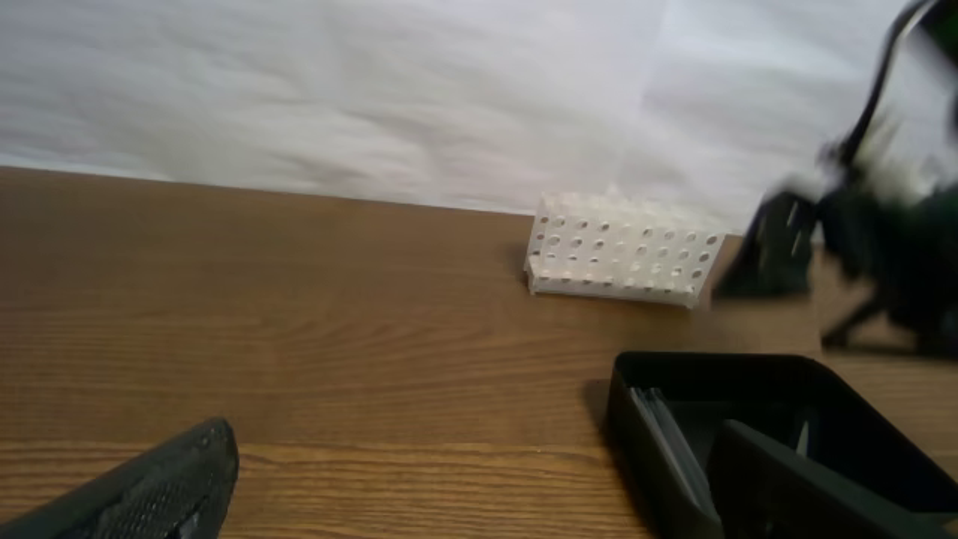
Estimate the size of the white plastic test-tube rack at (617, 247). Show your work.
Actual size: about 19.1 cm
Edges: (531, 241), (714, 258)
Size in the image = sqrt((714 - 531)^2 + (258 - 241)^2) = 184 px
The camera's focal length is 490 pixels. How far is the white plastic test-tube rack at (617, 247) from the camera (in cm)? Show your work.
Distance = focal length * actual size / size in the image = 490 * 19.1 / 184 = 50.9 cm
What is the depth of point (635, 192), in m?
0.67
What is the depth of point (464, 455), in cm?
31.0
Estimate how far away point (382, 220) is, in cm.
59.0
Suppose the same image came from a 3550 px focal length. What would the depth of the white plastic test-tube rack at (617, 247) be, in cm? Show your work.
Distance = focal length * actual size / size in the image = 3550 * 19.1 / 184 = 368.5 cm
